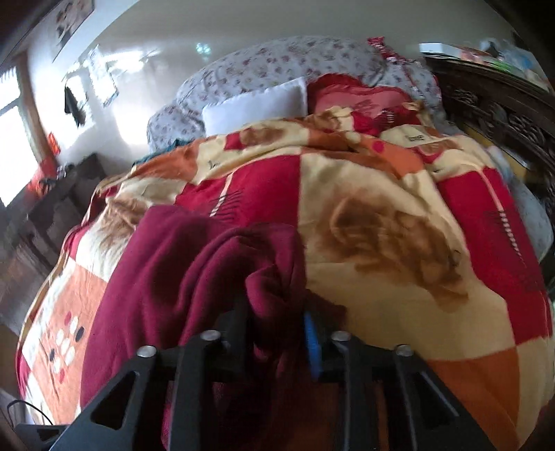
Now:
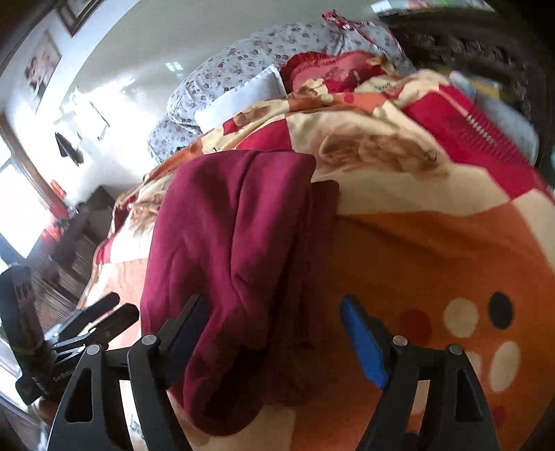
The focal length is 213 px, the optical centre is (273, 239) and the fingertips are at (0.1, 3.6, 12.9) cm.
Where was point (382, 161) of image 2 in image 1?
[403, 259]
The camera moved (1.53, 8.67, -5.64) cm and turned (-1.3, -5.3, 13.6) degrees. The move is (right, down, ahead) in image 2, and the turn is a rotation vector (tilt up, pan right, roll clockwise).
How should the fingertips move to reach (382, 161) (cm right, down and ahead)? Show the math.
Match in image 1: (403, 259)
Lens distortion: too large to triangulate
Depth by eye ≈ 24.7 cm
Right of the camera ≈ 14.8 cm
Down from the camera ≈ -10.6 cm
From the fingertips = (right, down, depth) − fingertips = (14.8, -10.6, 24.7) − (0.1, 3.6, 12.9) = (14.7, -14.2, 11.8) cm
Is that point where the fingertips would close? no
